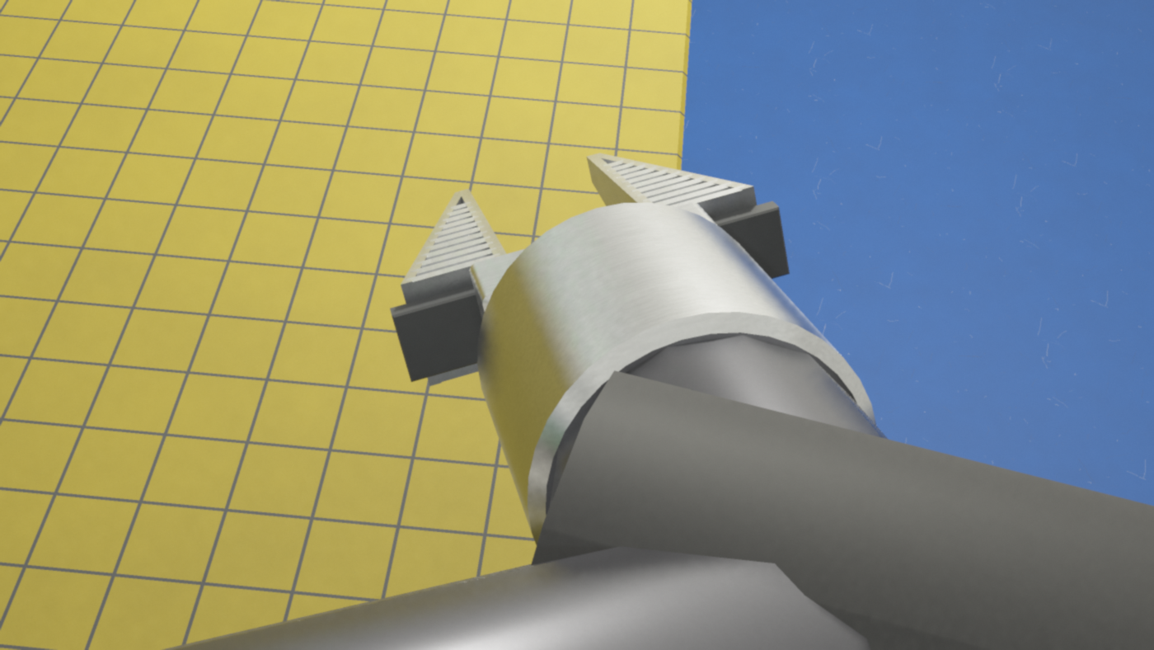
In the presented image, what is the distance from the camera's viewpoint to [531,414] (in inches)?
11.27

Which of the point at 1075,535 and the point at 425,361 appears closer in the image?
the point at 1075,535

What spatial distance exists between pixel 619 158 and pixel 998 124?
1429 mm

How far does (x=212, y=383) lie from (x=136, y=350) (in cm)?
3.3

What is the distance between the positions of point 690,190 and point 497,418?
0.11 meters

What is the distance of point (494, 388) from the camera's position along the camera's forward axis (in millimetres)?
319

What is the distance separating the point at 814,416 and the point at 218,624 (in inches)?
10.32

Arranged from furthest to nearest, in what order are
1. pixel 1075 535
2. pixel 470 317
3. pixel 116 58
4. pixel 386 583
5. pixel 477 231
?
pixel 116 58 → pixel 386 583 → pixel 477 231 → pixel 470 317 → pixel 1075 535

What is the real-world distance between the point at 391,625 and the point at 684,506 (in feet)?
0.17

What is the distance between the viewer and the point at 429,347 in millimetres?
376

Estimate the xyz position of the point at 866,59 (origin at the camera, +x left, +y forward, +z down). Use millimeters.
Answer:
(-369, 1857, -338)

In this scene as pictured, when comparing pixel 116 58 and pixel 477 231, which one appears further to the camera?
pixel 116 58

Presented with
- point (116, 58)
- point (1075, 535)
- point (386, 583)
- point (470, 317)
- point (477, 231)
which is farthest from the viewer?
point (116, 58)

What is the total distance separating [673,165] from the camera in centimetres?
60.1

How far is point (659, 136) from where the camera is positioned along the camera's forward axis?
614mm

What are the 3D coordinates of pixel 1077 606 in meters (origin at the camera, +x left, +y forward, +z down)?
(-0.065, 0.189, 0.036)

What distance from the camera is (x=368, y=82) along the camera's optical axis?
63.2 centimetres

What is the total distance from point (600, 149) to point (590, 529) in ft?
1.39

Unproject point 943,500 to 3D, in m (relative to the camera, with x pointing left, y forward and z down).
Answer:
(-0.051, 0.201, 0.024)

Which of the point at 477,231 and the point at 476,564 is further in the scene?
the point at 476,564

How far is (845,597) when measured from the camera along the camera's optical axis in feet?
0.62

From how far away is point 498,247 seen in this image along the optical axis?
38.6cm

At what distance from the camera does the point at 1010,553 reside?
19.4cm
